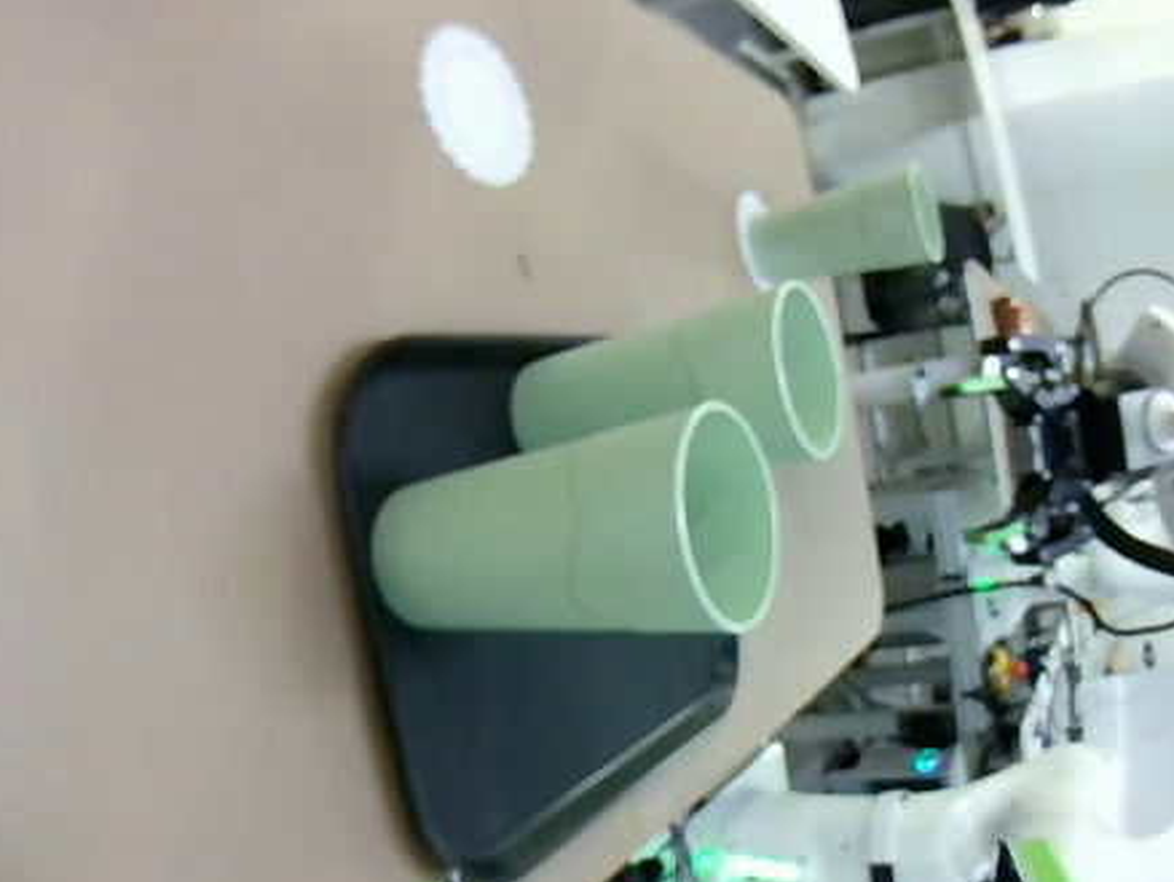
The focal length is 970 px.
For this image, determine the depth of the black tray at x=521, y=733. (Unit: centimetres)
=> 49.0 centimetres, roughly.
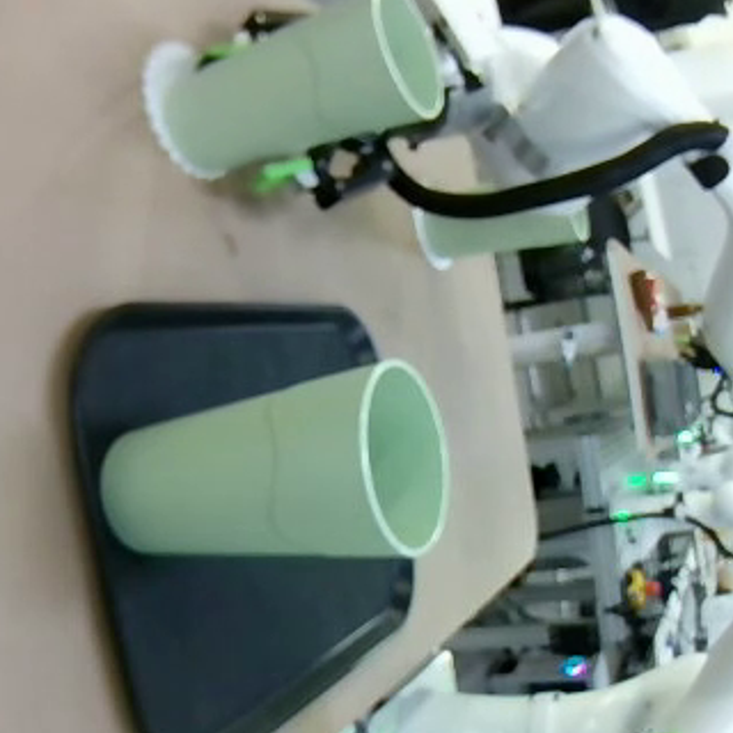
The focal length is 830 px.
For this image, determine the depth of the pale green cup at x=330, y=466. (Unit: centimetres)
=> 33.2 centimetres, roughly.
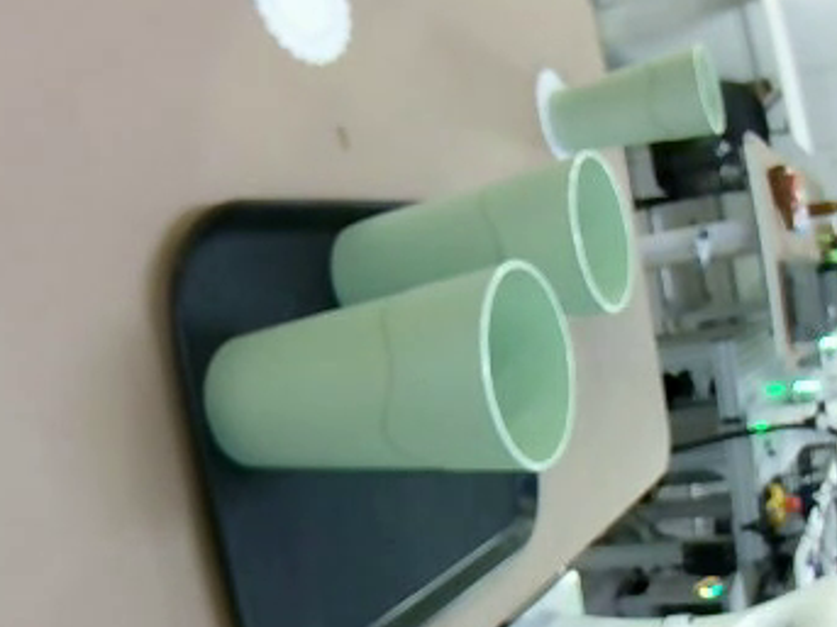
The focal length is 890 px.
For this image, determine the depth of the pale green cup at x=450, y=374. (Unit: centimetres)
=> 33.1 centimetres, roughly.
